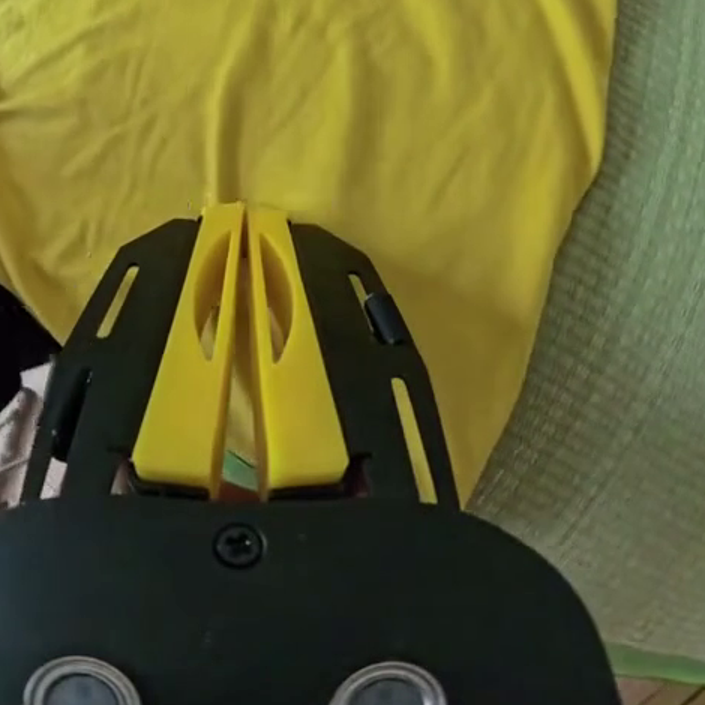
<question>How far away does point (560,125) sit from the point where this was shot, in m?</question>
<answer>0.166</answer>
<question>Depth reading at point (308,3), in m?</question>
<answer>0.167</answer>
<question>how far point (159,6) from point (513,249)
Use m.</question>
<answer>0.245</answer>
<question>Point (159,6) — depth, in m?</question>
<answer>0.175</answer>
<question>Give the depth of point (363,426) relative to the camera. Use m.</question>
<answer>0.075</answer>
